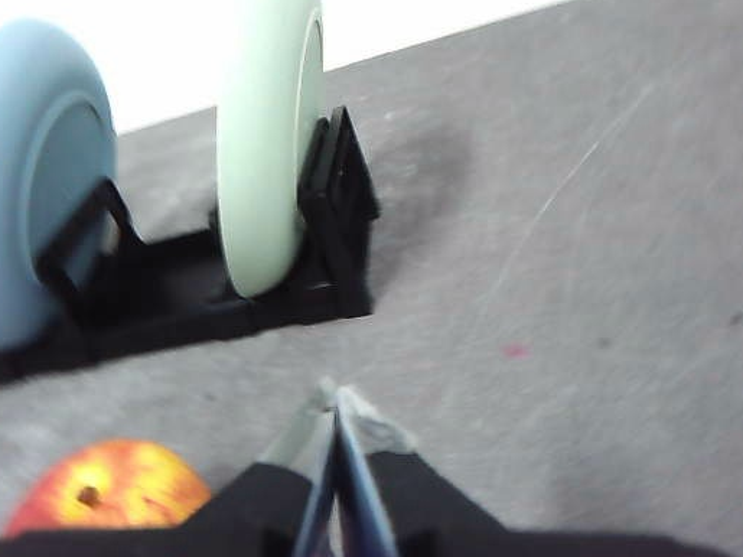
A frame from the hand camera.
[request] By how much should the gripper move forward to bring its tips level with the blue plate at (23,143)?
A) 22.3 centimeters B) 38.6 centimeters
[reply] A
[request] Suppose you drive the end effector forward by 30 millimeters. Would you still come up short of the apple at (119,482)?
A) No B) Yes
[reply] B
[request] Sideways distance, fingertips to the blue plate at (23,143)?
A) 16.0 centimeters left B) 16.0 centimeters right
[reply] A
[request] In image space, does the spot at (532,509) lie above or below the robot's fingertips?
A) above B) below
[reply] B
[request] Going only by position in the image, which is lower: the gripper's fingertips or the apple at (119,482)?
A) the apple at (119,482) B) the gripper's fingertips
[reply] A
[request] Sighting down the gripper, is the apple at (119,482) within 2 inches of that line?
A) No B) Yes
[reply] A
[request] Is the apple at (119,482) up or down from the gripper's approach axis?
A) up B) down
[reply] B
